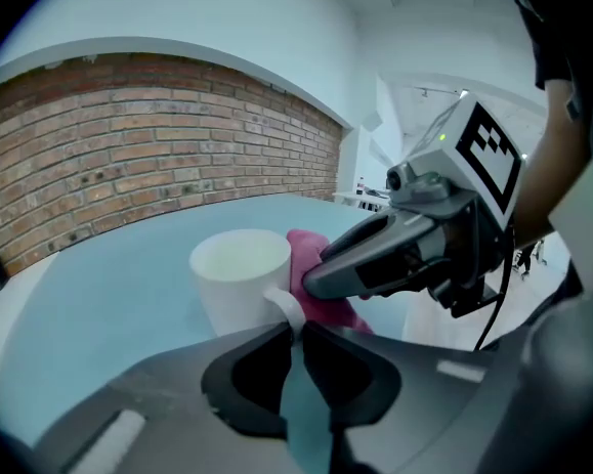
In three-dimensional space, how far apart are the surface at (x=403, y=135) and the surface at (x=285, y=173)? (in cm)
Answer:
504.9 centimetres
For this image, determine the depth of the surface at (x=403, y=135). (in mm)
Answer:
3725 millimetres
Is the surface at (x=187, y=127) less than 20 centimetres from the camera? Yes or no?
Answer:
no
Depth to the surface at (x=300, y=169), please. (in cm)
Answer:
109.2 centimetres
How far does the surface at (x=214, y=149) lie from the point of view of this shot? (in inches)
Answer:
23.5 inches
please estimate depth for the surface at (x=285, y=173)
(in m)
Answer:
0.986 metres
